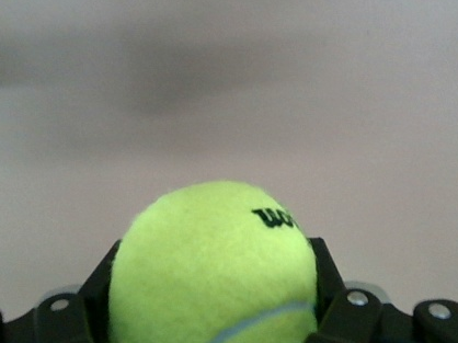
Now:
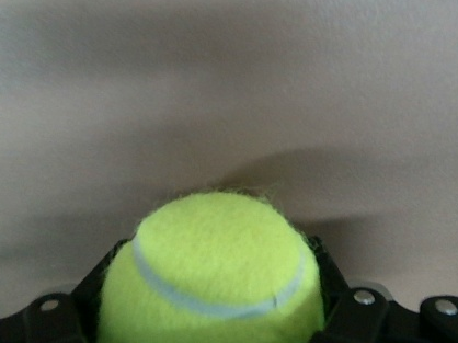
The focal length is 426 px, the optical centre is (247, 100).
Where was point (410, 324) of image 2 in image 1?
on the gripper
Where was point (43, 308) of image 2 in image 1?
on the gripper
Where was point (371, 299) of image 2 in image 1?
on the gripper
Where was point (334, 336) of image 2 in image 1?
on the gripper
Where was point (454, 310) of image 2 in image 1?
on the gripper
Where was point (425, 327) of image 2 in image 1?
on the gripper
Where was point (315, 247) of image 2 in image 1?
on the gripper
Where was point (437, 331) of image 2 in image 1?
on the gripper
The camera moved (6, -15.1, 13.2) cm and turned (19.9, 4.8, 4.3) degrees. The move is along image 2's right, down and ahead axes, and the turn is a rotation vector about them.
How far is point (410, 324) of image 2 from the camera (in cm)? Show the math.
Same point in image 1: it moves with the camera, so can't triangulate
Depth ~ 10.3 cm
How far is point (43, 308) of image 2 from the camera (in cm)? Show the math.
Same point in image 1: it moves with the camera, so can't triangulate
Depth ~ 11.0 cm
